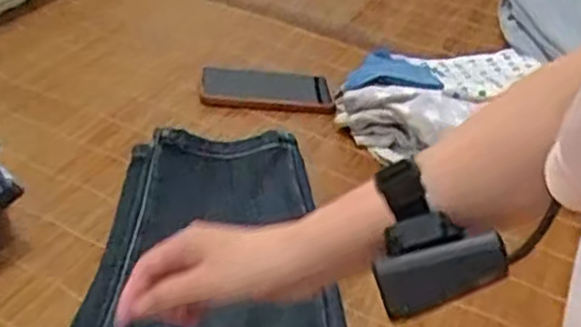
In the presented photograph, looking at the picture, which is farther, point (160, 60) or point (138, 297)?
point (160, 60)

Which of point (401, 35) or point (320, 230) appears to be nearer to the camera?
point (320, 230)

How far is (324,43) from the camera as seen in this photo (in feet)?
3.445

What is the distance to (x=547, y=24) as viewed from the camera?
1.060 meters

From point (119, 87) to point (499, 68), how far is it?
0.458 metres

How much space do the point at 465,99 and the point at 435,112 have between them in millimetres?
37

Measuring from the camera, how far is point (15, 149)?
75.6 centimetres

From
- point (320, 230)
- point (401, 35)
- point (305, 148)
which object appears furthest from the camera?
point (401, 35)

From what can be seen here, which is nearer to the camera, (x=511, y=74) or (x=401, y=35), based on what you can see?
(x=511, y=74)

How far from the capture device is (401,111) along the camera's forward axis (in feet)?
2.674

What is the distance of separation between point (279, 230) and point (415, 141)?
14.55 inches

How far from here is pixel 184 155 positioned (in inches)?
29.03

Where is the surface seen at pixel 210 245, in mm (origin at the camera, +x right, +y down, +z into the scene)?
(-52, 53, 480)

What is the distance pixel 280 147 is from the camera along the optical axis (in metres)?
0.758

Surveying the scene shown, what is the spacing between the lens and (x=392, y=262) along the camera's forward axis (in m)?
0.427

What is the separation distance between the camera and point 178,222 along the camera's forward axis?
2.263ft

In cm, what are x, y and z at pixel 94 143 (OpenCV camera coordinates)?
(-21.6, -2.1, 80.2)

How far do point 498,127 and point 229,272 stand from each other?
0.591 ft

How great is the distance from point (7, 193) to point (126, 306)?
0.199 meters

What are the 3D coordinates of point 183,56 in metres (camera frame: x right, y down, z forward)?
(-0.143, -0.143, 0.980)

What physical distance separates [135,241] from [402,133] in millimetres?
322

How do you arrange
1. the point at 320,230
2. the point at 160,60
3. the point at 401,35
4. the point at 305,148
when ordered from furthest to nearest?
the point at 401,35 → the point at 160,60 → the point at 305,148 → the point at 320,230

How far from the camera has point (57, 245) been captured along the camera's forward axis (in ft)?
2.193
